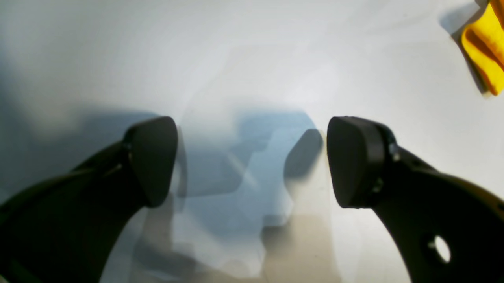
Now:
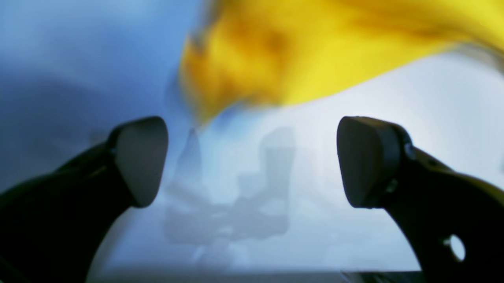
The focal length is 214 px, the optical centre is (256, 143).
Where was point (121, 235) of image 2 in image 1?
hidden
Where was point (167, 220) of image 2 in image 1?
hidden
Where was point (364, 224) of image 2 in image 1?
hidden
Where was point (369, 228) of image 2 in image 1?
hidden
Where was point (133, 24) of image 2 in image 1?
out of view
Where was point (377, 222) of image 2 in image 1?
hidden
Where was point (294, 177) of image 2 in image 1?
hidden
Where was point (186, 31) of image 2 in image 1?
out of view
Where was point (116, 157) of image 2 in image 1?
on the gripper
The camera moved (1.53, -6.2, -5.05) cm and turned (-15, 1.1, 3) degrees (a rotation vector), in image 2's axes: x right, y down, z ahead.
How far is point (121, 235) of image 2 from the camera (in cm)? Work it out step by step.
Same point in image 1: hidden, so can't triangulate
Estimated depth ≈ 17.5 cm
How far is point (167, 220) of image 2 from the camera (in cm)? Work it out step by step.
Same point in image 1: hidden, so can't triangulate
Estimated depth ≈ 17.4 cm
